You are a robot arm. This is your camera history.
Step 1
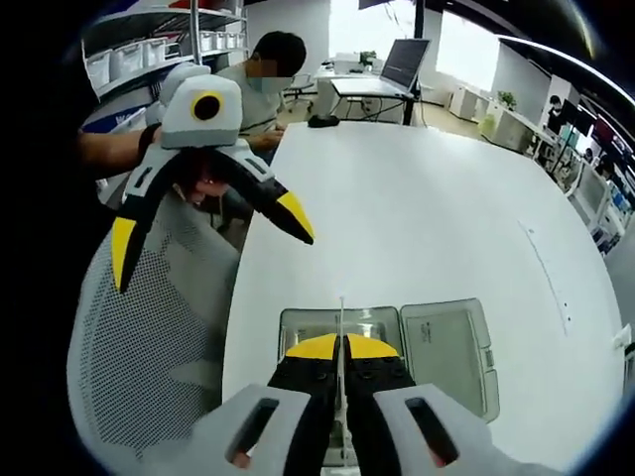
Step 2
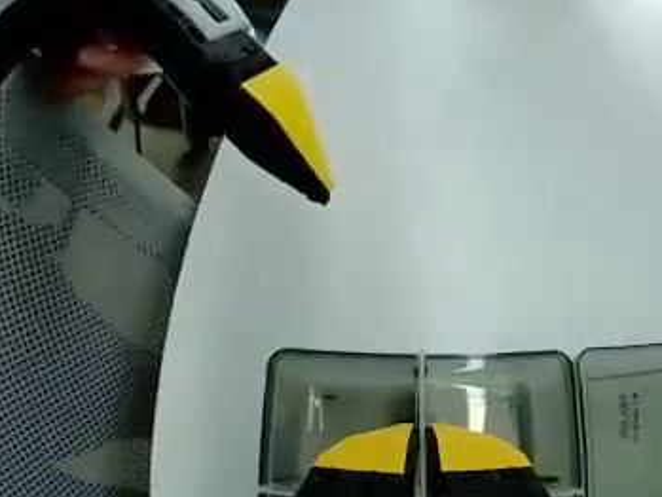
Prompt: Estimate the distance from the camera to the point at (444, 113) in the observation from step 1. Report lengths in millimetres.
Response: approx. 3463 millimetres

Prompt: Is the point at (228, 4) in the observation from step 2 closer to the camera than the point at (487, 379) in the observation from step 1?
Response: yes

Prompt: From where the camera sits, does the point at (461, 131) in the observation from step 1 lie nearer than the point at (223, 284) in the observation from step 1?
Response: no

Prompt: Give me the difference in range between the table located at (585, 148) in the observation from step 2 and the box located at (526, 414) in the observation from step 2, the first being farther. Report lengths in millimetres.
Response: approx. 77 millimetres

